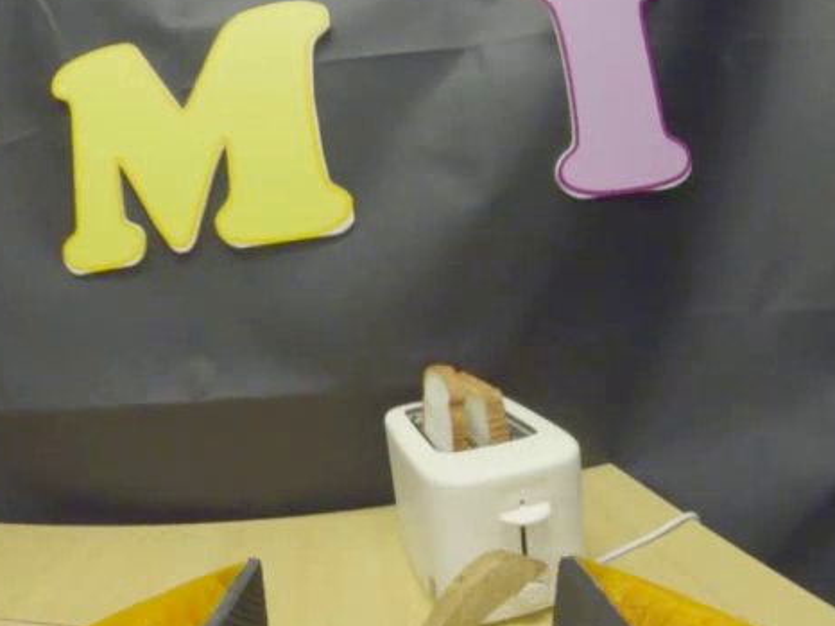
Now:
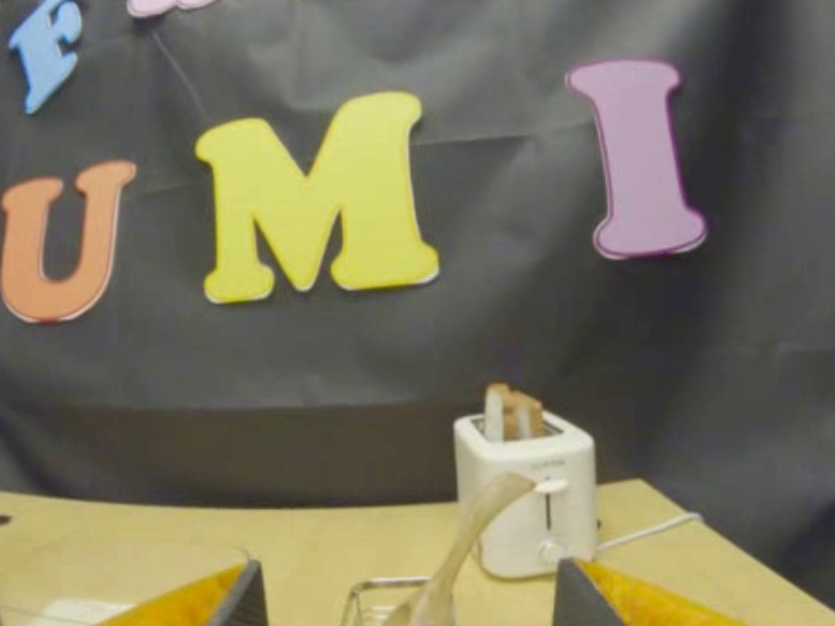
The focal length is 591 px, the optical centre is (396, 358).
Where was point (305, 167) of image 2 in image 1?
[182, 96]
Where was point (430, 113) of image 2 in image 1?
[341, 24]
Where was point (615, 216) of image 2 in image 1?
[581, 144]
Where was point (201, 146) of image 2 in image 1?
[58, 81]
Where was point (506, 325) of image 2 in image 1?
[444, 287]
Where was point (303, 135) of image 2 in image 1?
[181, 58]
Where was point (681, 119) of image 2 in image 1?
[657, 33]
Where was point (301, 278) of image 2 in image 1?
[179, 237]
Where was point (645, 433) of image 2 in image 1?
[618, 410]
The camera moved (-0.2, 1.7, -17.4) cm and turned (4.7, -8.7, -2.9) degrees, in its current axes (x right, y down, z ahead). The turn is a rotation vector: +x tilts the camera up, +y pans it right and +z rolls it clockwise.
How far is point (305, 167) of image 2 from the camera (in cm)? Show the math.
Same point in image 1: (182, 96)
Lens distortion: too large to triangulate
Depth by eye ≈ 80.4 cm
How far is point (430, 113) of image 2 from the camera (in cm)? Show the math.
Same point in image 1: (341, 24)
Lens distortion: too large to triangulate
Depth by eye ≈ 76.1 cm
